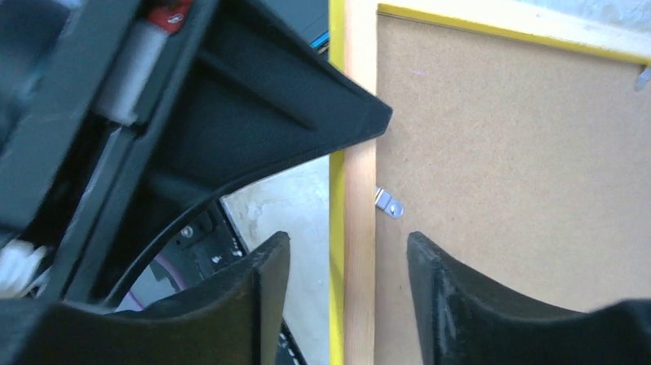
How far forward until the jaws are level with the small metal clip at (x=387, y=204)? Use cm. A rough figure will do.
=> roughly 2 cm
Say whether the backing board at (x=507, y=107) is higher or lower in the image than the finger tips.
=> higher
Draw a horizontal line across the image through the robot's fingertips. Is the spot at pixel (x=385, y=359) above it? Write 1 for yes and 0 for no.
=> 0
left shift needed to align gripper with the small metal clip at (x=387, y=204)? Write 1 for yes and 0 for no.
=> 0
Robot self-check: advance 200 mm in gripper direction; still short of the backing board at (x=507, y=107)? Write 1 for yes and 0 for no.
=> 0
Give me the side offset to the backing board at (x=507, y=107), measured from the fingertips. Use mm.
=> right by 89 mm
